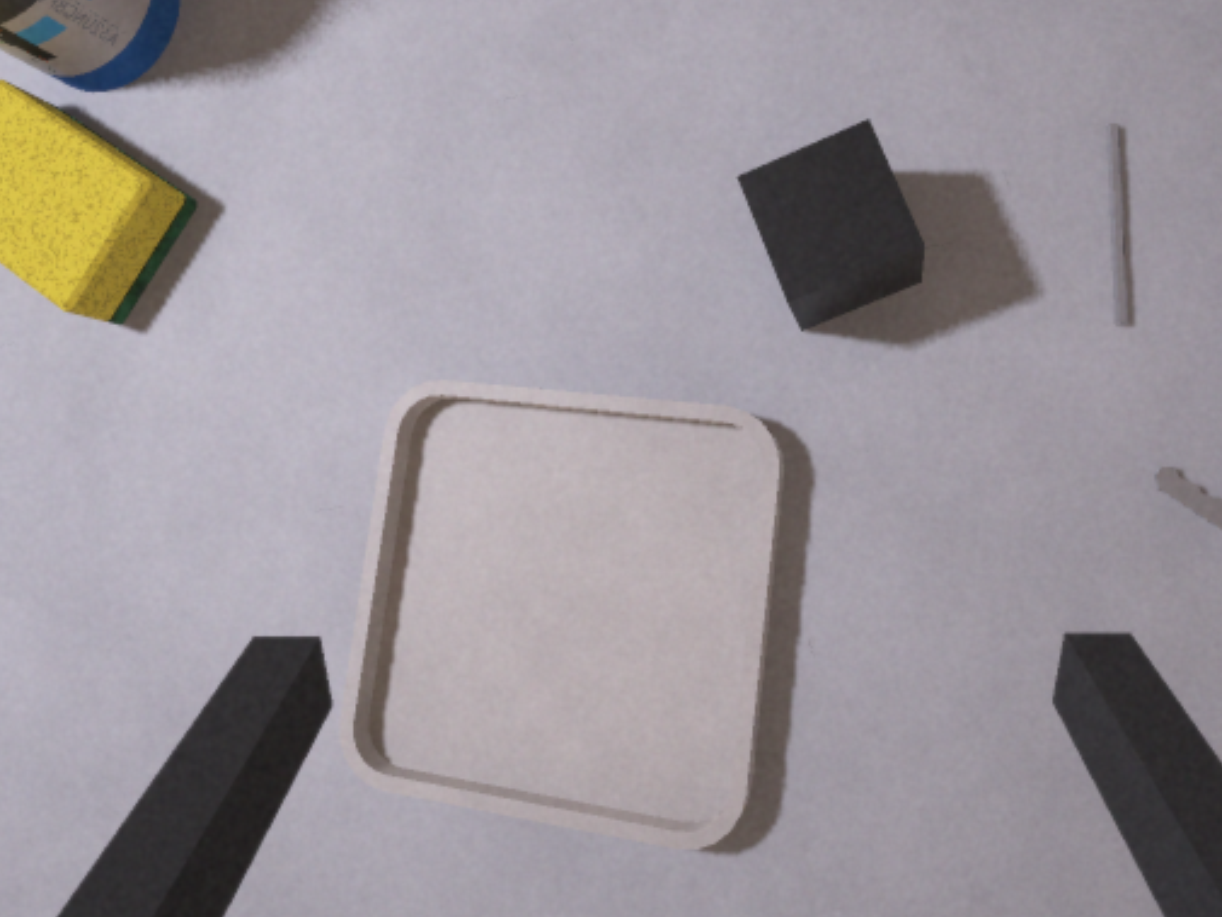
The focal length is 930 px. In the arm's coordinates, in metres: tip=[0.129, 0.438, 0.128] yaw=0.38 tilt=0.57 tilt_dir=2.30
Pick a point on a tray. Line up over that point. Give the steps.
Tray: at (567, 608)
Spot straight below the gripper: (826, 568)
Gap right in the picture ≈ -0.089 m
Gap up in the picture ≈ -0.014 m
Picture right, in the arm's axes = (cos(yaw), sin(yaw)) = (cos(0.38), sin(0.38)) = (0.929, 0.371)
Picture up, in the arm's axes = (-sin(yaw), cos(yaw)) = (-0.371, 0.929)
Move = gap right · picture right + gap up · picture up = -0.089 · (0.929, 0.371) + (-0.014) · (-0.371, 0.929) = (-0.077, -0.046) m
Goal = tip + move = (0.129, 0.438) + (-0.077, -0.046) = (0.052, 0.392) m
Length of the move = √((-0.077)² + (-0.046)²) = 0.090 m
Already lined up (within 0.02 m)? 0.090 ≥ 0.02, so no
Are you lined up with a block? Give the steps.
Block: at (836, 226)
Spot straight below the gripper: (826, 568)
Gap right in the picture ≈ 0.008 m
Gap up in the picture ≈ 0.102 m
Picture right, in the arm's axes = (cos(yaw), sin(yaw)) = (cos(0.38), sin(0.38)) = (0.929, 0.371)
Picture up, in the arm's axes = (-sin(yaw), cos(yaw)) = (-0.371, 0.929)
Move = gap right · picture right + gap up · picture up = 0.008 · (0.929, 0.371) + 0.102 · (-0.371, 0.929) = (-0.030, 0.098) m
Goal = tip + move = (0.129, 0.438) + (-0.030, 0.098) = (0.099, 0.536) m
Length of the move = √((-0.030)² + 0.098²) = 0.102 m
Lined up (within 0.02 m)? 0.102 ≥ 0.02, so no
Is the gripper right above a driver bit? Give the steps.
Driver bit: at (1116, 223)
Spot straight below the gripper: (826, 568)
Gap right in the picture ≈ 0.095 m
Gap up in the picture ≈ 0.109 m
Picture right, in the arm's axes = (cos(yaw), sin(yaw)) = (cos(0.38), sin(0.38)) = (0.929, 0.371)
Picture up, in the arm's axes = (-sin(yaw), cos(yaw)) = (-0.371, 0.929)
Move = gap right · picture right + gap up · picture up = 0.095 · (0.929, 0.371) + 0.109 · (-0.371, 0.929) = (0.048, 0.137) m
Goal = tip + move = (0.129, 0.438) + (0.048, 0.137) = (0.177, 0.575) m
Length of the move = √(0.048² + 0.137²) = 0.145 m
Lined up (within 0.02 m)? 0.145 ≥ 0.02, so no
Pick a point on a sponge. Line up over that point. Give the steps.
Sponge: at (59, 204)
Spot straight below the gripper: (826, 568)
Gap right in the picture ≈ -0.288 m
Gap up in the picture ≈ 0.137 m
Picture right, in the arm's axes = (cos(yaw), sin(yaw)) = (cos(0.38), sin(0.38)) = (0.929, 0.371)
Picture up, in the arm's axes = (-sin(yaw), cos(yaw)) = (-0.371, 0.929)
Move = gap right · picture right + gap up · picture up = -0.288 · (0.929, 0.371) + 0.137 · (-0.371, 0.929) = (-0.318, 0.020) m
Goal = tip + move = (0.129, 0.438) + (-0.318, 0.020) = (-0.189, 0.458) m
Length of the move = √((-0.318)² + 0.020²) = 0.319 m
Already lined up (within 0.02 m)? 0.319 ≥ 0.02, so no
